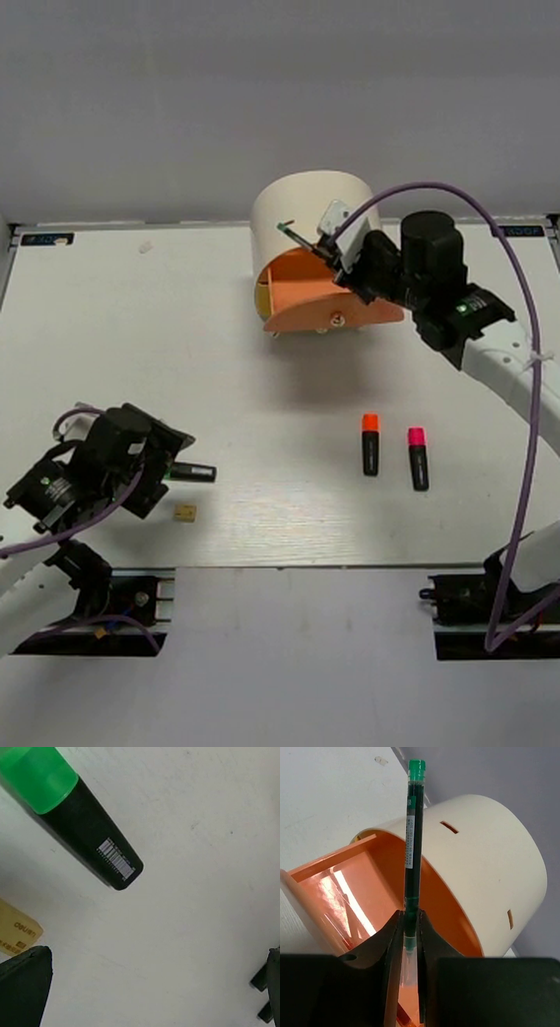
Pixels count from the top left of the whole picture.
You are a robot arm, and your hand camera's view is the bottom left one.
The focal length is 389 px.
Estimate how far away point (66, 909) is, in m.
0.232
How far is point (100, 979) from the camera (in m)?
0.280
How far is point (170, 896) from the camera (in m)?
0.283
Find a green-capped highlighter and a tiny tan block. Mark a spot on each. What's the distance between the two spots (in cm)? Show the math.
Green-capped highlighter: pixel (59, 816), depth ≈ 18.5 cm
Tiny tan block: pixel (2, 926), depth ≈ 19.8 cm
Offset across the image ≈ 6.2 cm
Depth offset = 19.8 - 18.5 = 1.3 cm
Straight-line distance = sqrt(offset across the image^2 + depth offset^2) = sqrt(6.2^2 + 1.3^2) = 6.3 cm
